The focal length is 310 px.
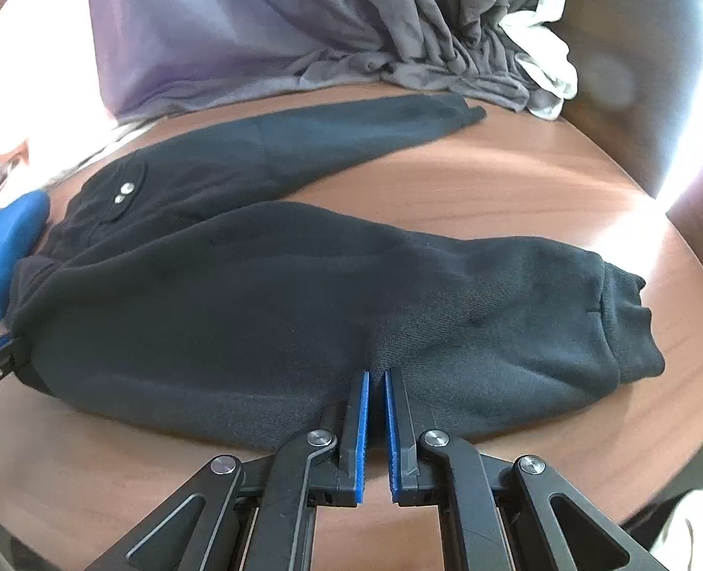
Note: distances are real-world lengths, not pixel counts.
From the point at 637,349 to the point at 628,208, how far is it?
0.747 feet

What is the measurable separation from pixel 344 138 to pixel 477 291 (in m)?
0.23

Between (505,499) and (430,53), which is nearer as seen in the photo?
(505,499)

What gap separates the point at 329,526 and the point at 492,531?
0.11 m

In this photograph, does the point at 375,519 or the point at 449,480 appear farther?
the point at 375,519

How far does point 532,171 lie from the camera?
0.900ft

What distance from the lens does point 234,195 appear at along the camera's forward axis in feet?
0.78

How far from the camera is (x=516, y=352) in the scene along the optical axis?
132 mm

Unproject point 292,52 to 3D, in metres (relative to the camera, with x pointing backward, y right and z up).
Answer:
(-0.421, -0.110, 0.396)

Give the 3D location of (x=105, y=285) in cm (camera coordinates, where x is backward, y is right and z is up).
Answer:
(-15.0, -15.2, 0.1)

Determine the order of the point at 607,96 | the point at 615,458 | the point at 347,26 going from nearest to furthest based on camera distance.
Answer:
the point at 615,458
the point at 607,96
the point at 347,26

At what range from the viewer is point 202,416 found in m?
0.13

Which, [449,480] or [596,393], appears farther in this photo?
[596,393]

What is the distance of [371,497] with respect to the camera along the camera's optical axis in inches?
4.82

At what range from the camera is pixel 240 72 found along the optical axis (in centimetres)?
42.3

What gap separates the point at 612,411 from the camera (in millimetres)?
130

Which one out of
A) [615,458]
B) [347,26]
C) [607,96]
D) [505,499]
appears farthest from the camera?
[347,26]

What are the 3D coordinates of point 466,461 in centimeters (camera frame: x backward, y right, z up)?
(-6.4, 2.7, -4.2)

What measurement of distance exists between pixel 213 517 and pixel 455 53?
54.6cm

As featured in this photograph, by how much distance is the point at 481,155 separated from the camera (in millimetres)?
289

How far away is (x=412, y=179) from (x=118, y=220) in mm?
288

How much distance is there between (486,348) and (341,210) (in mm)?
154

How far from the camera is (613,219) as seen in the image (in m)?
0.23
